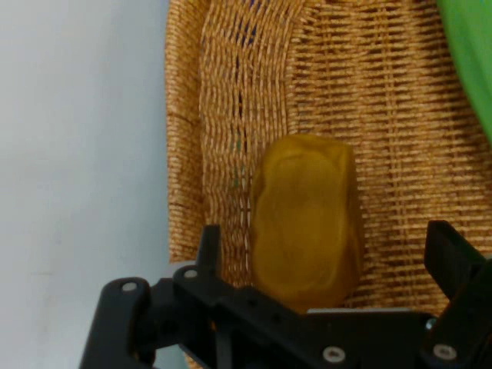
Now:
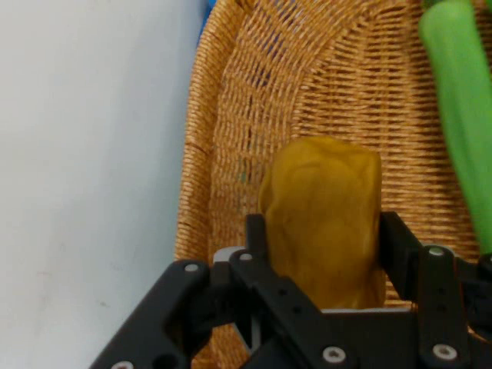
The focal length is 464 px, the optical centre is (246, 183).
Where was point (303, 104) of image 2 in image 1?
[295, 59]
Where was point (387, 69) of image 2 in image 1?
[385, 8]
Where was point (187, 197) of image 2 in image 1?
[175, 174]
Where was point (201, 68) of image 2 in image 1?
[175, 27]
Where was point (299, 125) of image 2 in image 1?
[294, 83]
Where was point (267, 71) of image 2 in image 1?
[252, 27]
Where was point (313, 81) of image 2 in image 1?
[304, 31]
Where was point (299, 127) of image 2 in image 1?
[294, 85]
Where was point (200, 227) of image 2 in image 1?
[194, 206]
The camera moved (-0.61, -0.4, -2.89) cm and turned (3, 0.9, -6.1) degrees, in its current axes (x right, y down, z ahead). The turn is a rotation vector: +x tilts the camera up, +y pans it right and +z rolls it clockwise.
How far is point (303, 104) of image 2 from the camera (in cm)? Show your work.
Match in image 1: (295, 59)
Lens distortion: small
With the camera's turn undone = (295, 59) rotated by (-3, -0.9, 6.1) degrees = (299, 90)
Disparity in y = 90 - 104 = -14 px
Pixels from centre = 90 - 183 = -93 px
Depth = (focal length * move down - pixels from centre * move ahead) / disparity = (464 * (-0.4) - (-93) * (-2.89)) / (-14) = (-185.6 - 268.77) / (-14) = -454.37 / (-14) = 32.5 cm
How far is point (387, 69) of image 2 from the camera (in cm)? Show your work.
Match in image 1: (385, 8)
Lens distortion: small
With the camera's turn undone = (385, 8) rotated by (-3, -0.9, 6.1) degrees = (391, 51)
Disparity in y = 51 - 69 = -18 px
Pixels from centre = 51 - 183 = -132 px
Depth = (focal length * move down - pixels from centre * move ahead) / disparity = (464 * (-0.4) - (-132) * (-2.89)) / (-18) = (-185.6 - 381.48) / (-18) = -567.08 / (-18) = 31.5 cm
